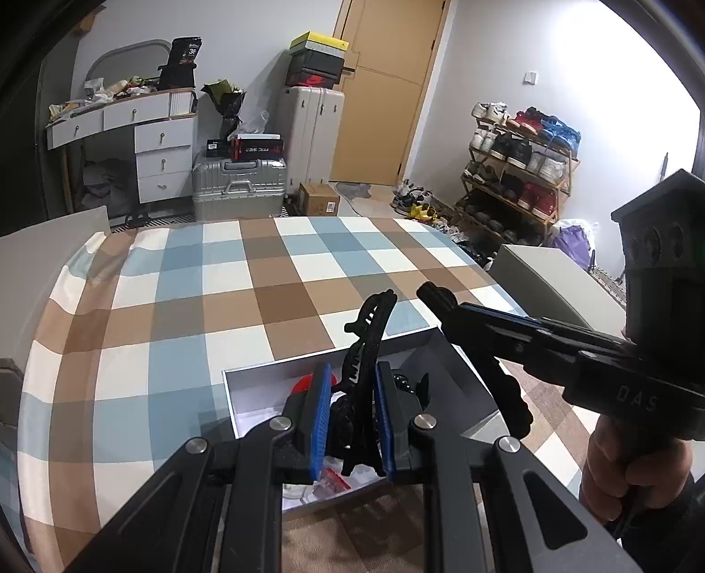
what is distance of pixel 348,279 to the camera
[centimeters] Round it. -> 38 cm
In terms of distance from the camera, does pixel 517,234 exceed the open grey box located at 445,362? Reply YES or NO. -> YES
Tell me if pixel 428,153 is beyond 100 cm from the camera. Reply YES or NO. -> YES
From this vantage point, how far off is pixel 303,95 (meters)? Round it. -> 1.21 m
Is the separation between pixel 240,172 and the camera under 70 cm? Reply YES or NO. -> NO
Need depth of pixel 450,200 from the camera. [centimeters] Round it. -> 206 cm
